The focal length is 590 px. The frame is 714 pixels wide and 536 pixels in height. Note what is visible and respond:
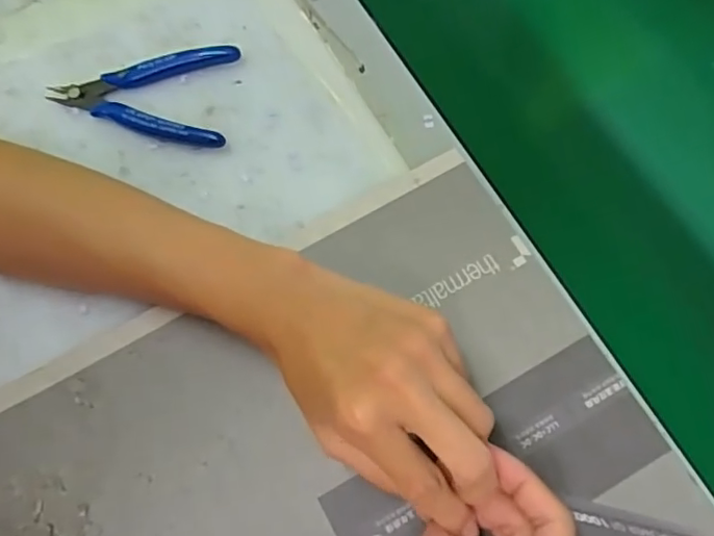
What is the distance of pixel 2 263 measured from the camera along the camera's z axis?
351 millimetres

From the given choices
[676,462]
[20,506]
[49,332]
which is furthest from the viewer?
[49,332]

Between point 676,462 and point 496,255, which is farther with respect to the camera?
point 496,255

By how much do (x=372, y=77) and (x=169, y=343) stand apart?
0.219 metres

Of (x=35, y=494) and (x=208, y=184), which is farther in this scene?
(x=208, y=184)

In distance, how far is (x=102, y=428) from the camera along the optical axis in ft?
1.090

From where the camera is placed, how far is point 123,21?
0.432 meters

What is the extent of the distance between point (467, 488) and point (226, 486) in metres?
0.136

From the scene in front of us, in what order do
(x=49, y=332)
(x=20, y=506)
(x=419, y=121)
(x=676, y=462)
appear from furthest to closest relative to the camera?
(x=419, y=121) > (x=49, y=332) > (x=20, y=506) > (x=676, y=462)

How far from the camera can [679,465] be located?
11.19 inches

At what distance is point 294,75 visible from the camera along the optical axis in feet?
1.334

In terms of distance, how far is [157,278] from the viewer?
30.9 cm

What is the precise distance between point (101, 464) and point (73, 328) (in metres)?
0.080

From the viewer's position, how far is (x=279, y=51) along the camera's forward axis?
41.6 centimetres

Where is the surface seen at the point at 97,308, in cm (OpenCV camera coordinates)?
(-15.0, 2.4, 35.6)

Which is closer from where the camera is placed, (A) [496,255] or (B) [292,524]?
(B) [292,524]

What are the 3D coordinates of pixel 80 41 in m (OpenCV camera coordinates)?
(-0.189, -0.156, 0.430)

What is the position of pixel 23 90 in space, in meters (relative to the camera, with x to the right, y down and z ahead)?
(-0.224, -0.120, 0.423)

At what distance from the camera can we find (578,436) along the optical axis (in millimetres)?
296

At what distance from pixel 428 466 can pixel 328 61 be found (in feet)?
0.929

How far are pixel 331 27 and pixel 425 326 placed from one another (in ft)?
0.865

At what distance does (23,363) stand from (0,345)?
2.1 centimetres

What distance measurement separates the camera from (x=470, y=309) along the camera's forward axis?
0.329m
